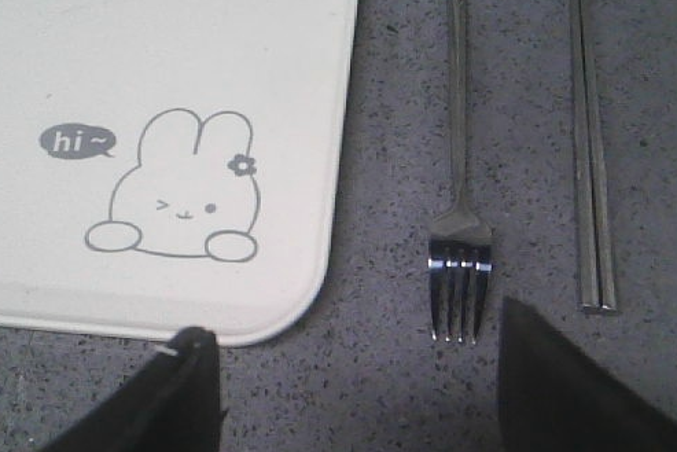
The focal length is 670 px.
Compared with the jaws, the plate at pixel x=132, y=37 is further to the left in the image.
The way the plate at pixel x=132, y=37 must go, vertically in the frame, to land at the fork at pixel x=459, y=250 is down.
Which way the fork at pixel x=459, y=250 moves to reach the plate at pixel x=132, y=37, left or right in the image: left.
